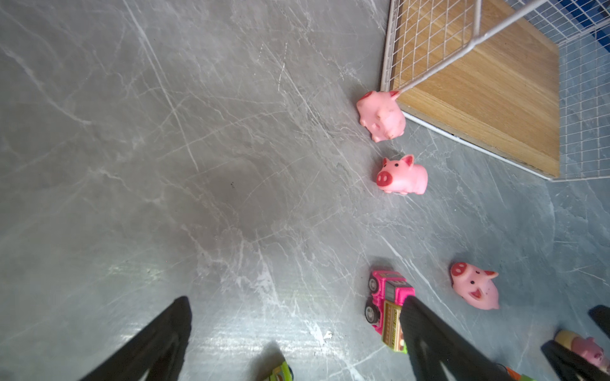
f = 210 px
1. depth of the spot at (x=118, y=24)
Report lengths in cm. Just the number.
14
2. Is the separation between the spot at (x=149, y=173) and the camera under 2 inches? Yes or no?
no
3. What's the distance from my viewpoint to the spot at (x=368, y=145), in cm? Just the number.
20
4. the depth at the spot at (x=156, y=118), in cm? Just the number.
14
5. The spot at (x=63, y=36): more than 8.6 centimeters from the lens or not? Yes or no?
yes
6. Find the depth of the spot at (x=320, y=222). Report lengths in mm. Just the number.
180
